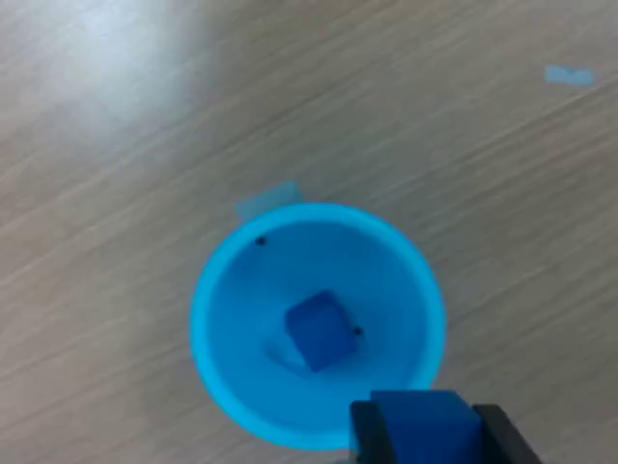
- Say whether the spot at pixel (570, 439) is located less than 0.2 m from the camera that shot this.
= no
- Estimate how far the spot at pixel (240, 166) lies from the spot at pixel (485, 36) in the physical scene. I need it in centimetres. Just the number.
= 13.3
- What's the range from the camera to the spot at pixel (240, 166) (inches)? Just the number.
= 11.5
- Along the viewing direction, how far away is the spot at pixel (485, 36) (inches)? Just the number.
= 11.2
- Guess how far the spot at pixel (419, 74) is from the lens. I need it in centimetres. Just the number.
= 28.7
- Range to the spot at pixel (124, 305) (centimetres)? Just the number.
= 30.1
